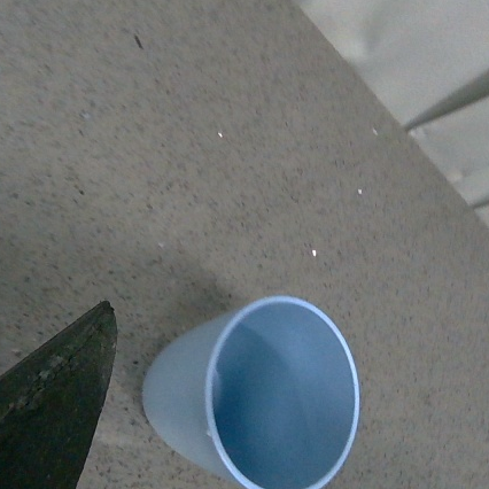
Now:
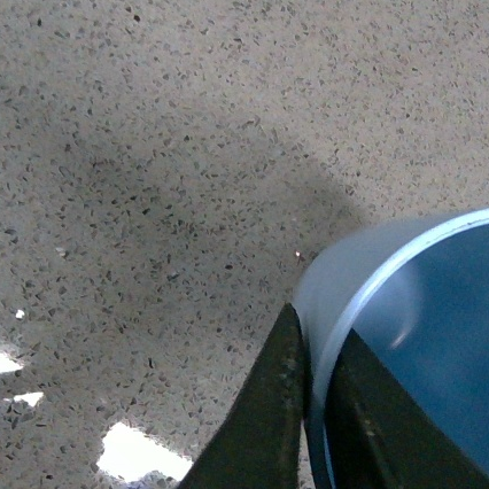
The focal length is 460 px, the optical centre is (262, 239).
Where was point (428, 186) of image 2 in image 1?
hidden
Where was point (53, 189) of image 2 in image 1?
[15, 308]
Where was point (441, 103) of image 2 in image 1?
[289, 247]
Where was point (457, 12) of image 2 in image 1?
[300, 186]
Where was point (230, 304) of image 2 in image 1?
[136, 389]
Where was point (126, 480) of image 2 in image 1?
out of view
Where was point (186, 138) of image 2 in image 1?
[111, 272]
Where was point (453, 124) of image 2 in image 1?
[298, 261]
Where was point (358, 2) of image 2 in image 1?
[232, 181]
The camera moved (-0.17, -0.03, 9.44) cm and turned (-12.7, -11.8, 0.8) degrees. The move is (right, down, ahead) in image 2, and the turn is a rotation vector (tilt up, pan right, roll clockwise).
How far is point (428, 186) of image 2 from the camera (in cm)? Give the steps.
Match in image 1: hidden, so can't triangulate
Depth by eye ≈ 22.4 cm
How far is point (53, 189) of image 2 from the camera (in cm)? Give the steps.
Match in image 1: (15, 308)
Lens distortion: small
Without the rotation = (15, 308) rotated by (12.7, 11.8, -0.8) degrees = (128, 206)
Parallax in x = 128 - 53 = 75 px
Pixels from centre = 128 - 262 = -134 px
Depth = (focal length × move right - pixels from centre × move ahead) / parallax = (460 × (-0.17) - (-134) × 9.44) / 75 = (-78.2 - (-1264.96)) / 75 = 1186.76 / 75 = 15.8 cm
